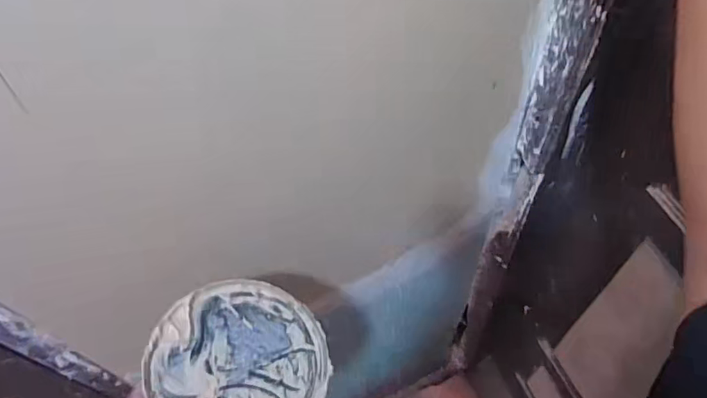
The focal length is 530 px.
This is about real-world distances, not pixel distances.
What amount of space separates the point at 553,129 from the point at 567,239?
0.894 feet

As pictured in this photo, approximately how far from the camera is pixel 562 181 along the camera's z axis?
2.434 ft

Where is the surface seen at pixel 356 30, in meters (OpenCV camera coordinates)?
(0.006, -0.196, 0.632)

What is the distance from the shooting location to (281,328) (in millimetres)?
508

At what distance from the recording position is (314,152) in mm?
681

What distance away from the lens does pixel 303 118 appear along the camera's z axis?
2.194ft

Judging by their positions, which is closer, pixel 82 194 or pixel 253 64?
pixel 82 194

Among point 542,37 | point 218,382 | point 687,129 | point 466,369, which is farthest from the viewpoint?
point 466,369

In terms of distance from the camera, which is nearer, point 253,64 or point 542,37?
point 542,37

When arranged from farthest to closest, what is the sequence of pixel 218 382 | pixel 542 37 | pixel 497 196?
pixel 497 196
pixel 542 37
pixel 218 382

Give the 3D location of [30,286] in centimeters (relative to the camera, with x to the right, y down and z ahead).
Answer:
(-29.8, 8.3, 53.6)

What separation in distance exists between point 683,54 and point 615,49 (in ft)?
0.96

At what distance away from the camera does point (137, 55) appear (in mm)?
569

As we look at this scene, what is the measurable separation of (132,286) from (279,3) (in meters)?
0.35

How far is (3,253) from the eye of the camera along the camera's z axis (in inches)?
19.78

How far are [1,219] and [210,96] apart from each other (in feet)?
0.76

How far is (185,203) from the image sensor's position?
2.077 ft

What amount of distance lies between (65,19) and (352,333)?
2.012 ft

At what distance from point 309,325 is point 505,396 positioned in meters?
1.03

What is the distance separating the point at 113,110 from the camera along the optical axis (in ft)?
1.86

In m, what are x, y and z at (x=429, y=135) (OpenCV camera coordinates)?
(0.096, -0.078, 0.656)

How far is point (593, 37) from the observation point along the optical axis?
480mm

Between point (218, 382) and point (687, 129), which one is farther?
point (218, 382)
